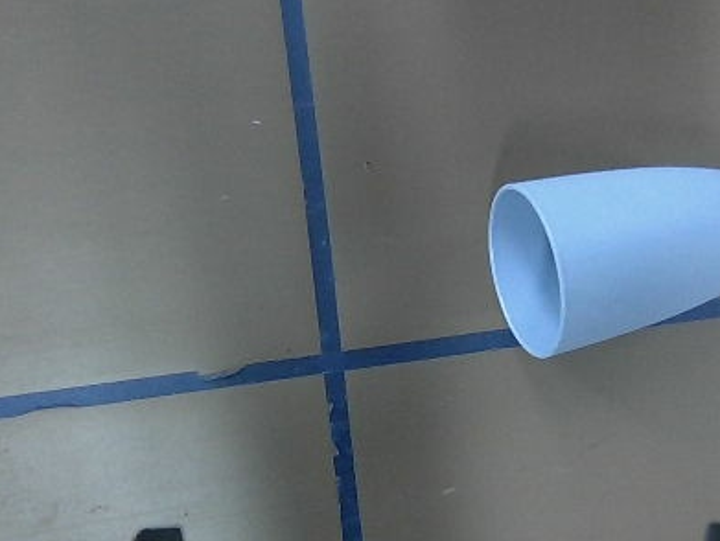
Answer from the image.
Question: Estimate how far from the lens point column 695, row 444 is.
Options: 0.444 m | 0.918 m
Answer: 0.444 m

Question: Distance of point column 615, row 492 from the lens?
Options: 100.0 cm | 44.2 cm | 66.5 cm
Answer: 44.2 cm

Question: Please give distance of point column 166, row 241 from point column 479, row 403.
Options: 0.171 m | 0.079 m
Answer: 0.171 m

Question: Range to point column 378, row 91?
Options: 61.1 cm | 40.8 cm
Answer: 40.8 cm

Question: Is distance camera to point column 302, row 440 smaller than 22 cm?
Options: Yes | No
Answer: No

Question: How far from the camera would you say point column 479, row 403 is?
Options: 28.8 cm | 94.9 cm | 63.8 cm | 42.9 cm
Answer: 42.9 cm

